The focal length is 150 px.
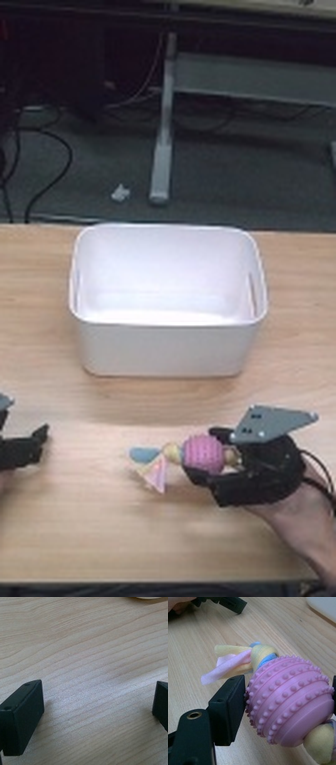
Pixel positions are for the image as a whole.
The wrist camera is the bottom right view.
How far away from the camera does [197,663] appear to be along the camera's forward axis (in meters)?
0.224

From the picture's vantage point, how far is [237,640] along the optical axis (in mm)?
235

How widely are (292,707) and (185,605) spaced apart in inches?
11.53

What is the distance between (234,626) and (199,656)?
7.5cm

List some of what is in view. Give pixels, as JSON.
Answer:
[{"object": "knotted rope toy", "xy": [290, 702]}]

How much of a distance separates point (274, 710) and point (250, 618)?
0.219 m

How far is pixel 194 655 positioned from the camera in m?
0.234

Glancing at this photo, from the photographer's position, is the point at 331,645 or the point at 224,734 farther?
the point at 331,645

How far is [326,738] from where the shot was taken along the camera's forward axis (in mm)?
70

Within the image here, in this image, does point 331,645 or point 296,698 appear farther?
point 331,645

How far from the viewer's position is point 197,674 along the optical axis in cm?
21.2

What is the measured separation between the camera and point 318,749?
7.1cm

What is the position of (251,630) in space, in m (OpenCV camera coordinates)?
(-0.001, -0.078, 0.241)

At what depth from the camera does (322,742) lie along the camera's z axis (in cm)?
7.0

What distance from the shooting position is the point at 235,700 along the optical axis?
8.3cm

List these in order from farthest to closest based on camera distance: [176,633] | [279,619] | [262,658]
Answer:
[176,633]
[279,619]
[262,658]

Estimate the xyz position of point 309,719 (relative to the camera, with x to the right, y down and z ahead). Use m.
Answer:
(0.029, 0.019, 0.073)
